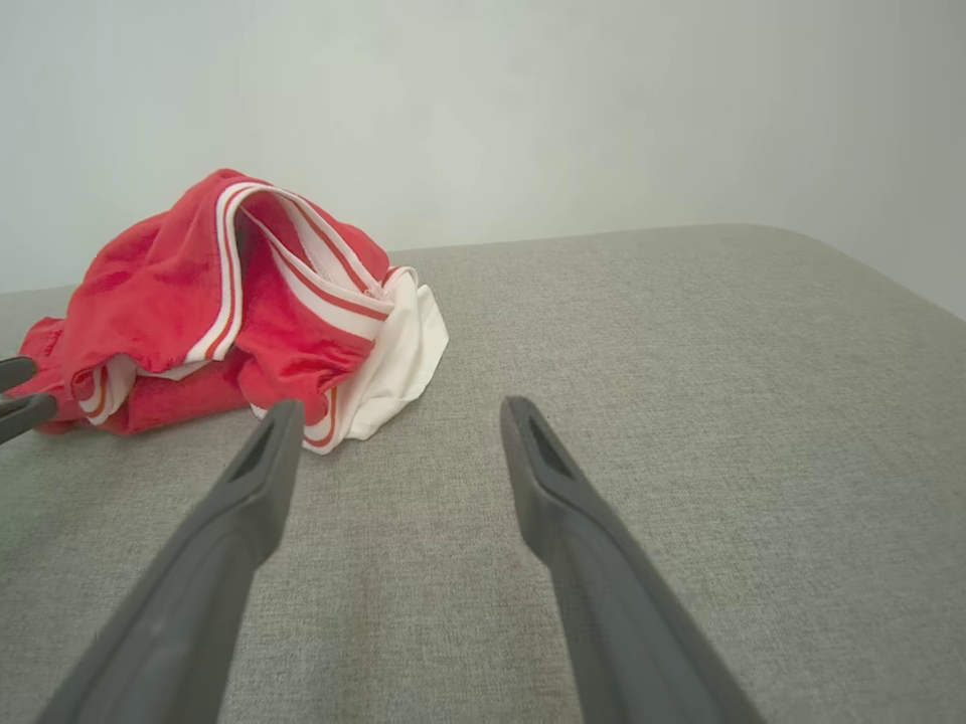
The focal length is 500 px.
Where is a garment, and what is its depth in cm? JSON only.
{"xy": [227, 303], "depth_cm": 22.1}
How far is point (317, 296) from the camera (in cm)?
20.7
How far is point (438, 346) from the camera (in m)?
0.27
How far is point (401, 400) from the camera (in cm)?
22.6
